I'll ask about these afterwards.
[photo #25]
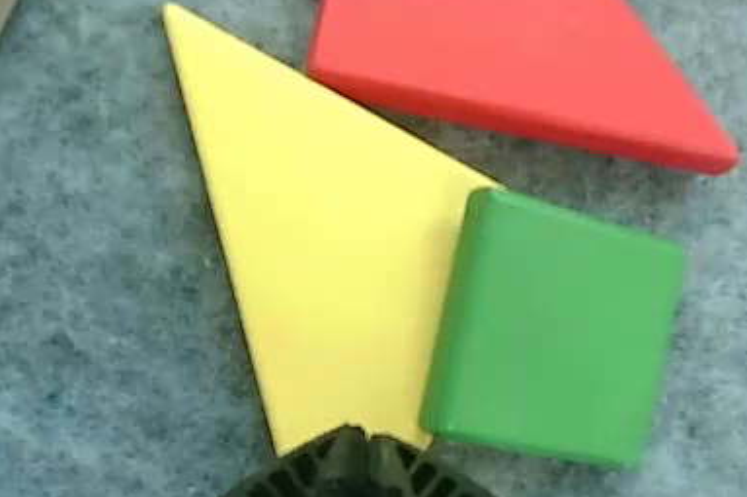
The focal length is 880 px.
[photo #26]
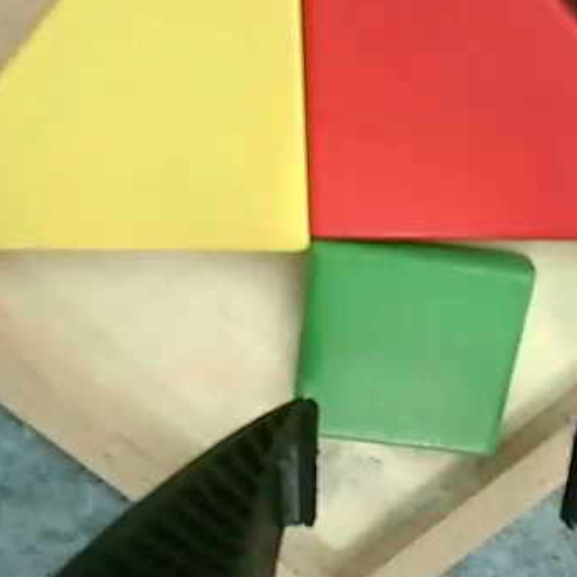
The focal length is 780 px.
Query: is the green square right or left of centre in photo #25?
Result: right
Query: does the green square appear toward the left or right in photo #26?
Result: right
